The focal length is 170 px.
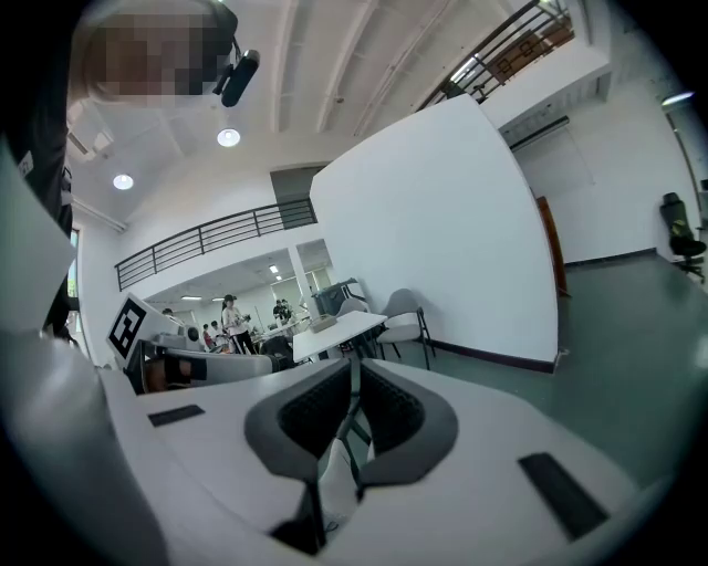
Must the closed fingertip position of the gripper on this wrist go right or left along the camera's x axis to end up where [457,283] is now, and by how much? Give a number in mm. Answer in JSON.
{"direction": "right", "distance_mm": 888}

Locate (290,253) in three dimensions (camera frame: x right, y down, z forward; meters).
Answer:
(-1.607, -0.654, 3.956)

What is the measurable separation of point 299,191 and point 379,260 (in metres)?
3.65

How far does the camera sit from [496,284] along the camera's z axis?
100.3 cm

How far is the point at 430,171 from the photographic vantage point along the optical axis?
1162 mm

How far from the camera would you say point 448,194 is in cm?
111.0

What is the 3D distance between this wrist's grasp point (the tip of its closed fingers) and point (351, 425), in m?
0.62

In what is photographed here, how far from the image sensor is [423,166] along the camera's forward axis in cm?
120.2

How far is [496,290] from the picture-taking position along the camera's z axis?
1.01 m

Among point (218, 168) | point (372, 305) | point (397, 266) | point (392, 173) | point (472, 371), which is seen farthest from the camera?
point (218, 168)

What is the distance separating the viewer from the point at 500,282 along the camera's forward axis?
0.97 meters

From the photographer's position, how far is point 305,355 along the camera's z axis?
93.7 centimetres

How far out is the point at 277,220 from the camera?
13.089ft

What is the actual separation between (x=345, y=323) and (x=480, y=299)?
1.13m

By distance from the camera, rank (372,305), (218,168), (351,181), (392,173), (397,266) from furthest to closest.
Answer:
1. (218,168)
2. (372,305)
3. (351,181)
4. (397,266)
5. (392,173)

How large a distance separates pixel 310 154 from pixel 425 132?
4632mm

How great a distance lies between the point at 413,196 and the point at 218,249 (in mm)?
4307

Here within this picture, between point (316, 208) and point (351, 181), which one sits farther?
point (316, 208)

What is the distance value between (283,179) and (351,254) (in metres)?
3.37

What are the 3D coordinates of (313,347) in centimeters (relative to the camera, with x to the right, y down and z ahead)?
(-27.2, 44.3, 103.0)

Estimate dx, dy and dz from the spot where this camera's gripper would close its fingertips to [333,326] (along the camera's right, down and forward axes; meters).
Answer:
(-0.182, 0.355, 1.314)

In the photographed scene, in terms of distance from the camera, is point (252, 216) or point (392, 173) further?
point (252, 216)

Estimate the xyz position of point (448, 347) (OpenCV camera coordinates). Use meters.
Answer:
(0.984, 0.714, 1.557)

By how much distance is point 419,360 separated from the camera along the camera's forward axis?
63.99 inches

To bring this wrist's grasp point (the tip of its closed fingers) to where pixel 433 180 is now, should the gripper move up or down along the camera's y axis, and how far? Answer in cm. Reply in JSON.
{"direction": "up", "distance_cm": 86.8}

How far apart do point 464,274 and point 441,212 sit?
54.0cm

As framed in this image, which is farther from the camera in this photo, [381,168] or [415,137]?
[381,168]
